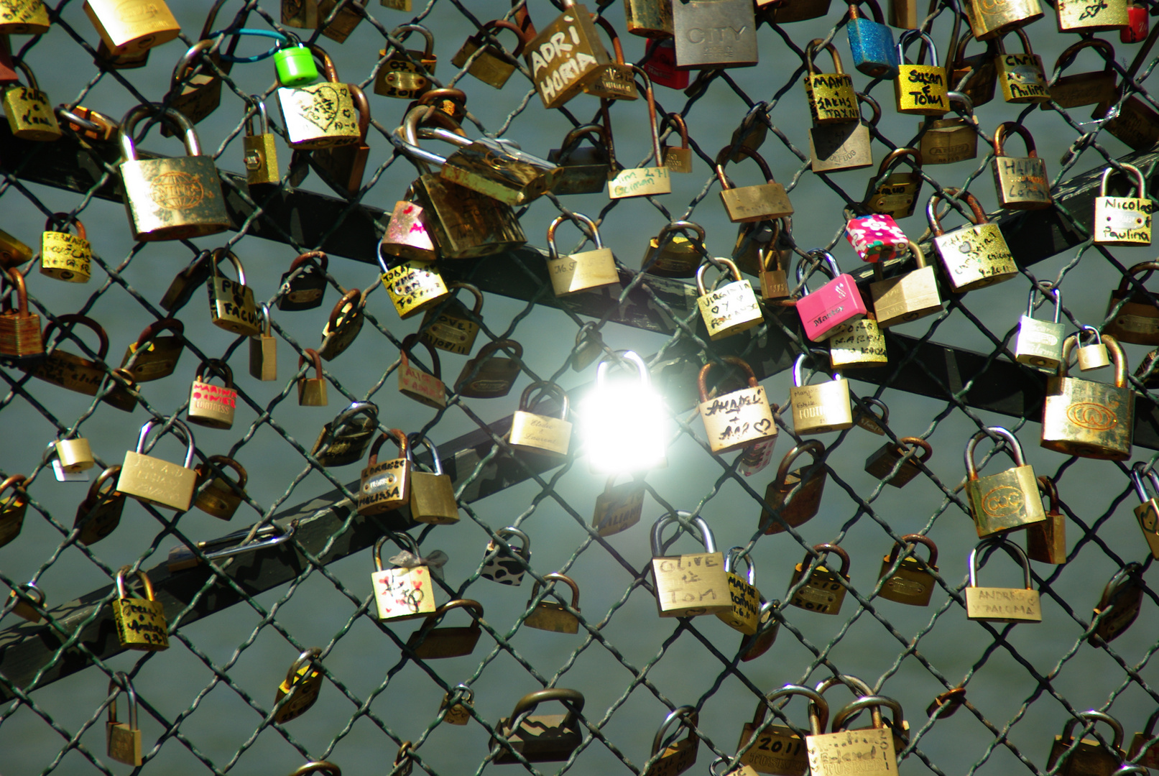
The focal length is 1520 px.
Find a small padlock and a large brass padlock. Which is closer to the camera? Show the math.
Small padlock: at (160, 470), depth ≈ 79.8 cm
Large brass padlock: at (1090, 410), depth ≈ 90.7 cm
Depths: 79.8 < 90.7
Answer: small padlock
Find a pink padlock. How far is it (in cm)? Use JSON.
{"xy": [828, 299], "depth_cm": 87.3}
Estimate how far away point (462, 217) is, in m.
0.83
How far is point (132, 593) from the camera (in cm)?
81.3
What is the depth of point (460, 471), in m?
0.87
